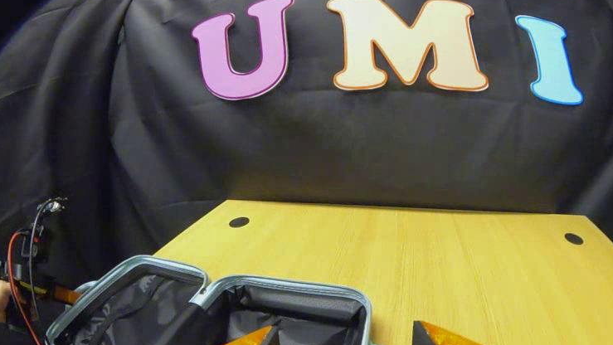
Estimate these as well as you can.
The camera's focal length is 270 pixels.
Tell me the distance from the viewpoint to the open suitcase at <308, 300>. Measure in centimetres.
Depth: 31.5 cm.
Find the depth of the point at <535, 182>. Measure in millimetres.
About 512 mm.
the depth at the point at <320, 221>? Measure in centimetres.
Looks like 63.5 cm.
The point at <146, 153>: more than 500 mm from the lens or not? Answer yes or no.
Yes.
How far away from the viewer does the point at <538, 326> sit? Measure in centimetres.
21.3 cm.
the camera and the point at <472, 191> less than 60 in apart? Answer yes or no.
Yes.
